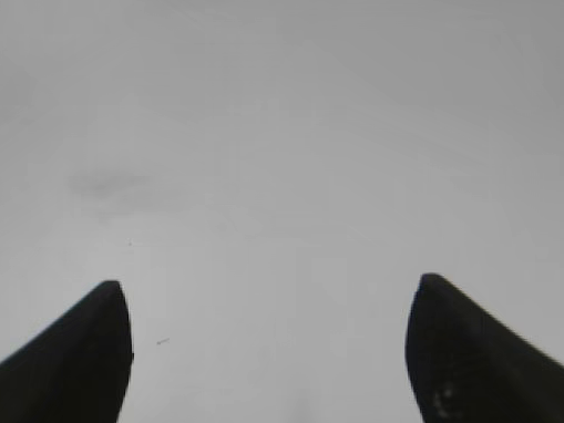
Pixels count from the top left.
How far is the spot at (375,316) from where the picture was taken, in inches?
11.9 inches
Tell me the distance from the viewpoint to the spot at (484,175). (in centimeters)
33.8 centimeters
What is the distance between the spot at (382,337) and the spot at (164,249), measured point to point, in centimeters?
13.1 centimeters
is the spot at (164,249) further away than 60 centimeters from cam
No
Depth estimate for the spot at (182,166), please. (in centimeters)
32.9 centimeters
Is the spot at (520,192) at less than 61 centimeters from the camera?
Yes
